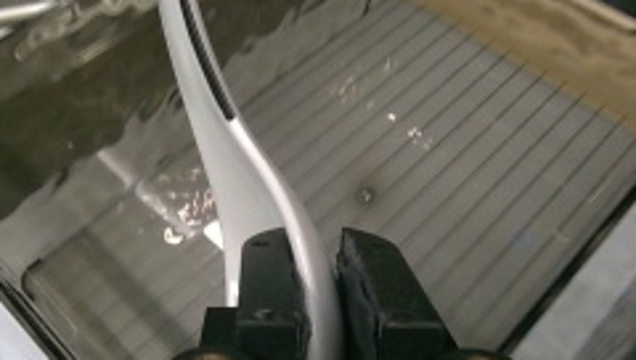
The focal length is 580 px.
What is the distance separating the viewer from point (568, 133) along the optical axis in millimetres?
258

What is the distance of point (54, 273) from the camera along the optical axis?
217 mm

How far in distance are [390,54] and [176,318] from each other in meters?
0.17

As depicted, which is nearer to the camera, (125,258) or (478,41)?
(125,258)

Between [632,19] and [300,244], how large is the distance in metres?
0.23

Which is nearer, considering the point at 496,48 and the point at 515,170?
the point at 515,170

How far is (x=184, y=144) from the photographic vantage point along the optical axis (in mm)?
254

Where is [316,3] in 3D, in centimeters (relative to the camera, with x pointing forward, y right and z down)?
(30.4, -0.2, -8.9)

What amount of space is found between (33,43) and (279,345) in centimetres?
16.5

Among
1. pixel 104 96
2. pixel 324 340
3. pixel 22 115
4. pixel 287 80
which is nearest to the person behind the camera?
pixel 324 340

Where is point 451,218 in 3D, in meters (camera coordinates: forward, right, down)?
(0.233, 0.052, 0.016)

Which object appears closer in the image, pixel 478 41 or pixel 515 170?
pixel 515 170

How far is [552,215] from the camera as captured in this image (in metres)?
0.23

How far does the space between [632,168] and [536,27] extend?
0.08 metres

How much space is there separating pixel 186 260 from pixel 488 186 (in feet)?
0.41

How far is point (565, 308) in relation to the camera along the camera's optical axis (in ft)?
0.70

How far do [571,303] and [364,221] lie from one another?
80mm

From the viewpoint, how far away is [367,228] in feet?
0.77

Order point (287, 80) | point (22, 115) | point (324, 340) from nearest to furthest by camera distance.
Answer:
point (324, 340) → point (22, 115) → point (287, 80)

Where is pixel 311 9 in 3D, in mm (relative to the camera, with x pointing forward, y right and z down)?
(302, -4, -86)

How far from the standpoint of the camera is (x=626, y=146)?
25.4cm

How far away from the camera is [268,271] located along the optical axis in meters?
0.09

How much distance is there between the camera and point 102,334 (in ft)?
0.67
